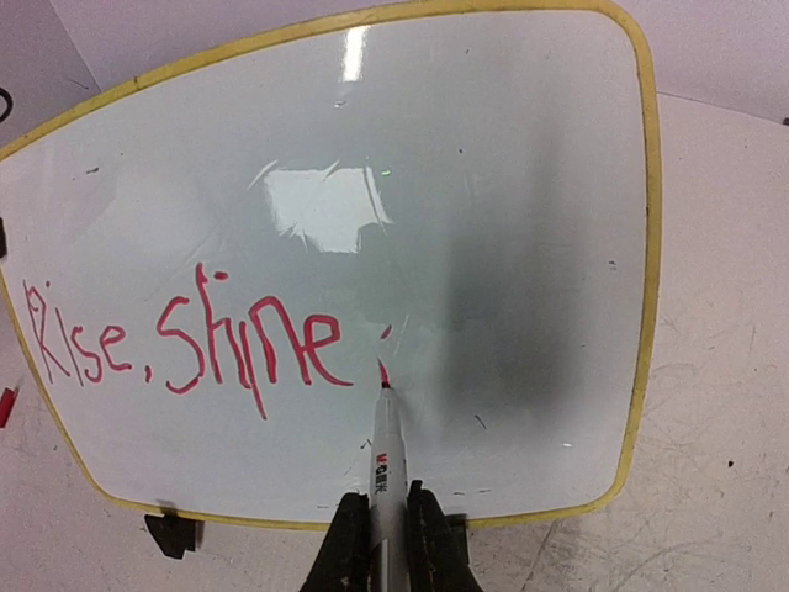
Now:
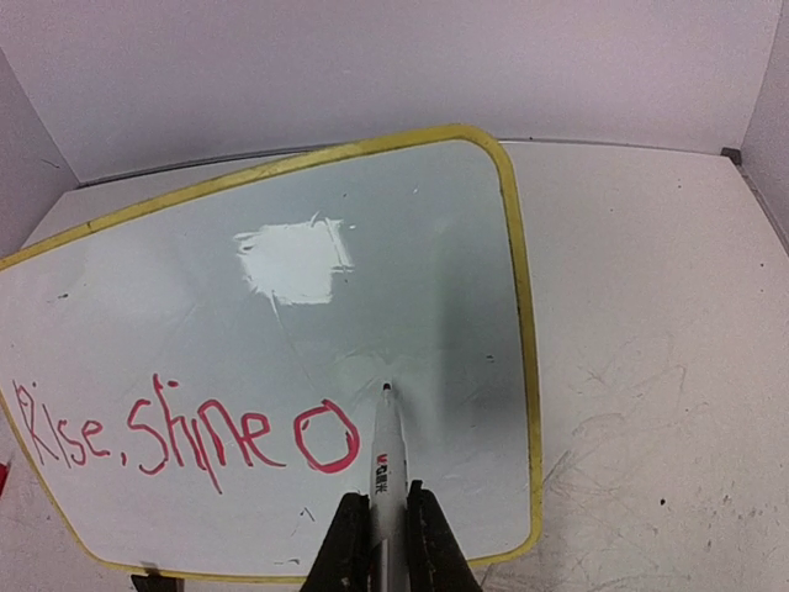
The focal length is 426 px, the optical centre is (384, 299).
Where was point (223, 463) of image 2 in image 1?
[273, 379]
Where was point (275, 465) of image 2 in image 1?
[339, 384]
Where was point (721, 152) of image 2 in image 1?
[783, 121]
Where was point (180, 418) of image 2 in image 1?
[225, 321]
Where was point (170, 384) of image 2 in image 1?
[217, 276]
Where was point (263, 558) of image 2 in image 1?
[305, 499]
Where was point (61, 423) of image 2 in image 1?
[75, 331]
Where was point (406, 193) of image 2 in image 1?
[538, 58]
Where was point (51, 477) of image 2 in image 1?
[59, 398]
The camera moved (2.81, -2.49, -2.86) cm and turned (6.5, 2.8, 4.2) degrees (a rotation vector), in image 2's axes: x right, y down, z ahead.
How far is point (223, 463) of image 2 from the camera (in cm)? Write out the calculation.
Match in image 1: (273, 379)
Lens distortion: too large to triangulate
Depth ≈ 17.9 cm
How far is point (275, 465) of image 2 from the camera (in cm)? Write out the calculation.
Match in image 1: (339, 384)
Lens distortion: too large to triangulate
Depth ≈ 17.8 cm
